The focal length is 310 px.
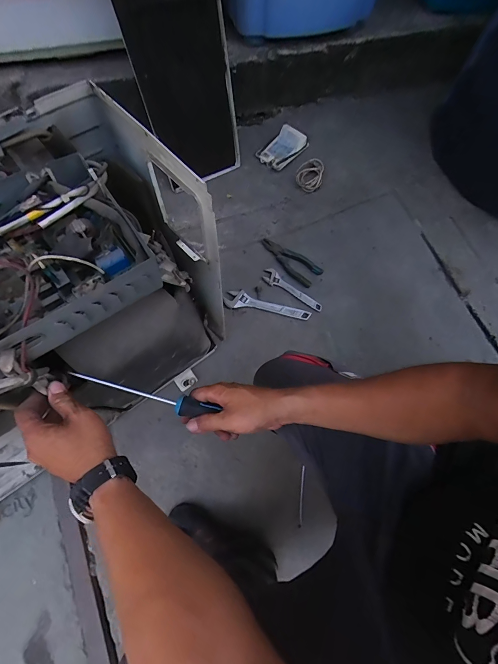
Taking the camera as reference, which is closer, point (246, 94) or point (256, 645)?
point (256, 645)

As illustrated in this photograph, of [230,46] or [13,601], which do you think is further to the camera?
[230,46]

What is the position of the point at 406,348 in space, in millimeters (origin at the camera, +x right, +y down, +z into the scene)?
(413, 43, 823)

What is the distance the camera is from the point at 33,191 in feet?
1.23

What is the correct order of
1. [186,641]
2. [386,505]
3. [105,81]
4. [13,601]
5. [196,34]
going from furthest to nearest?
[105,81] → [196,34] → [13,601] → [386,505] → [186,641]

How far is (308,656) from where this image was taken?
0.33 m

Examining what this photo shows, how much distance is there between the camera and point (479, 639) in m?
0.22

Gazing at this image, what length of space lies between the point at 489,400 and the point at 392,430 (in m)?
0.11

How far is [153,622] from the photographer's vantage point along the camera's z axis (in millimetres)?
242

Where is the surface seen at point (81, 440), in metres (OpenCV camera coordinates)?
(-0.186, 0.121, 0.348)

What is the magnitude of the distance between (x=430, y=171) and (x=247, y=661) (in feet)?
3.97

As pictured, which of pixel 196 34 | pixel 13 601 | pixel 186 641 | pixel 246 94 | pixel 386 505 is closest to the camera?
pixel 186 641

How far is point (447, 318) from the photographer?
81.8 cm

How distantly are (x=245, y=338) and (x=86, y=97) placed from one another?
1.940ft

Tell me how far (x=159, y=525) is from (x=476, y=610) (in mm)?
264

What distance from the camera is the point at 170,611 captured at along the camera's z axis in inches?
9.73

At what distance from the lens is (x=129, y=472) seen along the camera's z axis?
1.189ft

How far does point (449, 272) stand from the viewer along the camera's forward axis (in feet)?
2.80

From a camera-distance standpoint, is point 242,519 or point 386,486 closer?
point 386,486

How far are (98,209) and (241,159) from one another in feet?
2.69

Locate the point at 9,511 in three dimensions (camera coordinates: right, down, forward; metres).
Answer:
(-0.553, 0.414, 0.725)

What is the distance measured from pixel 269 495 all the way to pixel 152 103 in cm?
105.0

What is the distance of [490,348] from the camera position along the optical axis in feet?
2.57
